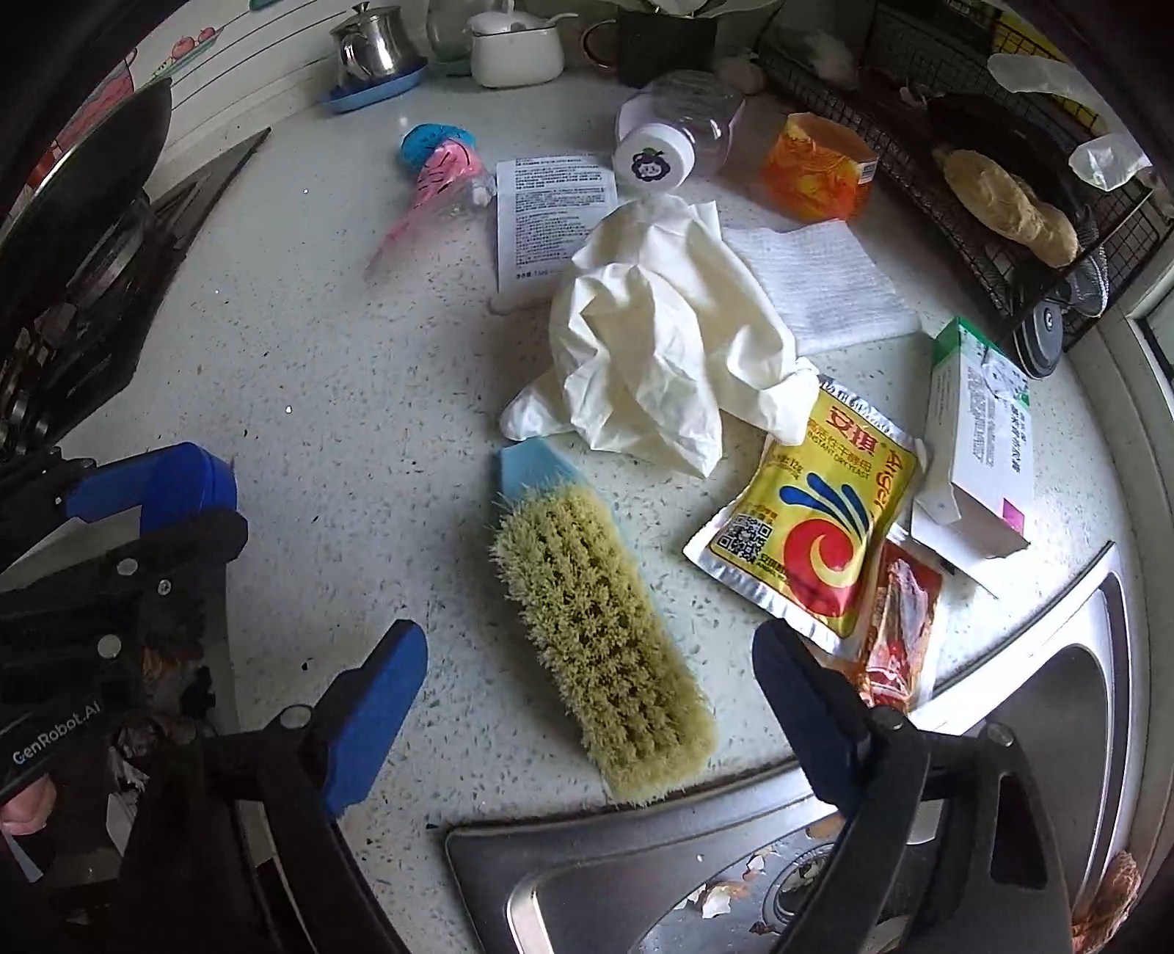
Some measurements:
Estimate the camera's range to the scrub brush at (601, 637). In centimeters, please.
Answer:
10.9 centimeters
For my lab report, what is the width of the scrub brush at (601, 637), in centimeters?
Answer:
3.2 centimeters
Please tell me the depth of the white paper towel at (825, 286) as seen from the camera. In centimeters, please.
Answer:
17.9 centimeters
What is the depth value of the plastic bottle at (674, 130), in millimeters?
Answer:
166 millimeters
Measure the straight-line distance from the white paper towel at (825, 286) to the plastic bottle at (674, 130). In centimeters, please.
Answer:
11.1 centimeters
